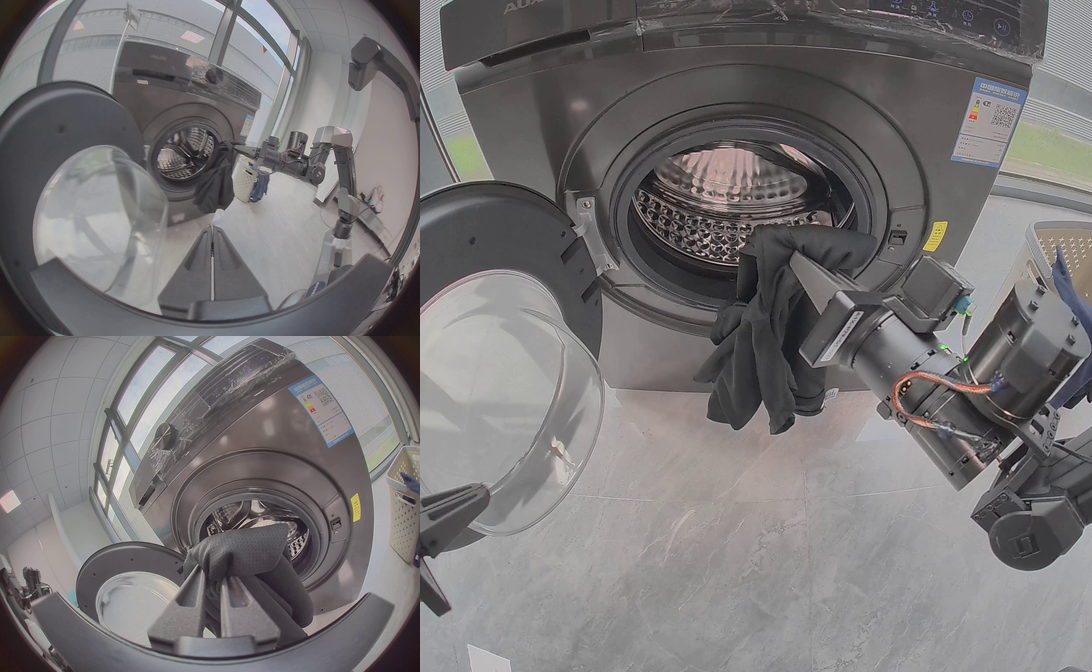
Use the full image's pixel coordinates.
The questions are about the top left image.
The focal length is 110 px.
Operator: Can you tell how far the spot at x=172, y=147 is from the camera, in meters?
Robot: 0.680 m
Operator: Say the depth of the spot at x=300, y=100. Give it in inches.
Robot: 64.9 in
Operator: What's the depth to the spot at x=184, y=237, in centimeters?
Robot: 60.7 cm
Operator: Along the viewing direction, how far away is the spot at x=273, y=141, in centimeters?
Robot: 29.3 cm
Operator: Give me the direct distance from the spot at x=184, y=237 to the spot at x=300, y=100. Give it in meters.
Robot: 2.812 m
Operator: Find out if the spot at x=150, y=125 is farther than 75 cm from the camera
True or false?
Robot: False
